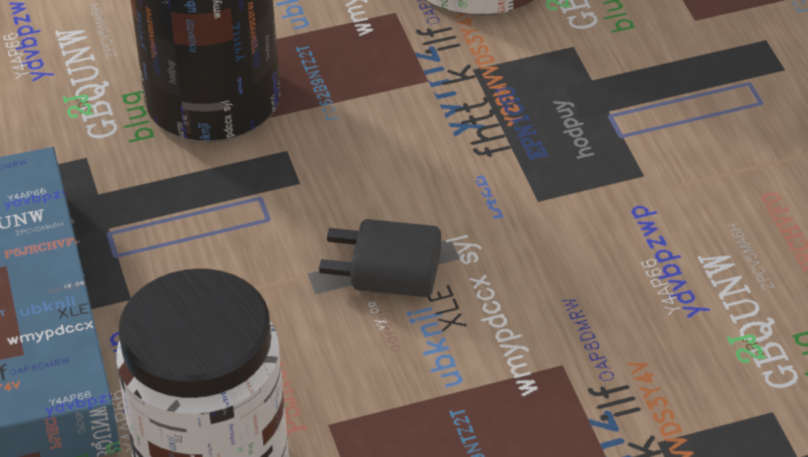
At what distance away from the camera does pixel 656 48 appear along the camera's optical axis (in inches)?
51.79

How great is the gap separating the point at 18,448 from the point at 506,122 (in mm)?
332

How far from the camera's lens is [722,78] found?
51.06 inches

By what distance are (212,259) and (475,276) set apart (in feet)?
0.444

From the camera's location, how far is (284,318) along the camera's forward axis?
3.879 feet

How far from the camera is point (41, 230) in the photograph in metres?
1.178

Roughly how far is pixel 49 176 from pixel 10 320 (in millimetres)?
98

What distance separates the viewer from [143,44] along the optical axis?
1.237 meters

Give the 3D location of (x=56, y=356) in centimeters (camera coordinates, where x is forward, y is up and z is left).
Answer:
(112.0, -6.1, 16.4)

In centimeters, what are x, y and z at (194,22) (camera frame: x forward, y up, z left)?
(120.4, 10.5, 10.6)

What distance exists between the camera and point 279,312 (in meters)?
1.185

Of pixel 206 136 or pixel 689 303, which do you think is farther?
pixel 206 136

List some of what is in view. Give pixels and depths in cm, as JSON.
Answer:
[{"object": "jar", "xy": [201, 368], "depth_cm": 101.8}]

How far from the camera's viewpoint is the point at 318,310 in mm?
1185

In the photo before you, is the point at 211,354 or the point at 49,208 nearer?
the point at 211,354

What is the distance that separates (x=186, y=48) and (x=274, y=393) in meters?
0.240

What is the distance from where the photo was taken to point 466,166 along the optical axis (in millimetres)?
1254

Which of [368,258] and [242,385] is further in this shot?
[368,258]
